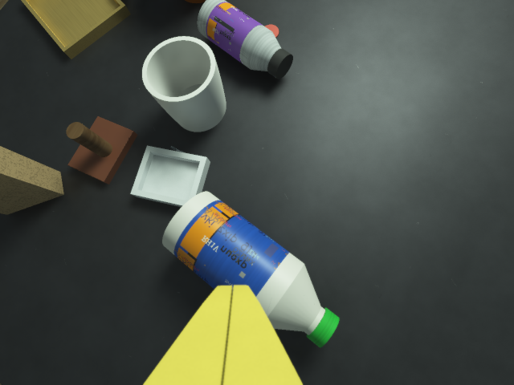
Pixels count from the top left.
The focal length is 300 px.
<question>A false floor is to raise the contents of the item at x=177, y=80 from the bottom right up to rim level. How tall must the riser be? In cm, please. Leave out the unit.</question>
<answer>6.8</answer>
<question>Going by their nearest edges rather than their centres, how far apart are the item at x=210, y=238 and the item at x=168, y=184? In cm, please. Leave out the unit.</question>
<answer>1.2</answer>
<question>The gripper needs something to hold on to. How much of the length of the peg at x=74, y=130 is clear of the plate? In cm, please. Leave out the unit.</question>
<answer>5.1</answer>
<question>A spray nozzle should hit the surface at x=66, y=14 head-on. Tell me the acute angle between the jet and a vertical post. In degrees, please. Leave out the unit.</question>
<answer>0</answer>
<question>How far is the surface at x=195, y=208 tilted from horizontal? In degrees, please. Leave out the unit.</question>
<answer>23</answer>
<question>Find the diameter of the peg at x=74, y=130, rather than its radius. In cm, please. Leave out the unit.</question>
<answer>1.9</answer>
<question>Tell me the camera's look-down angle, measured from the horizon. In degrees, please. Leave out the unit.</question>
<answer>74</answer>
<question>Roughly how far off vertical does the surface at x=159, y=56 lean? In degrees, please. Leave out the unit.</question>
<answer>1</answer>
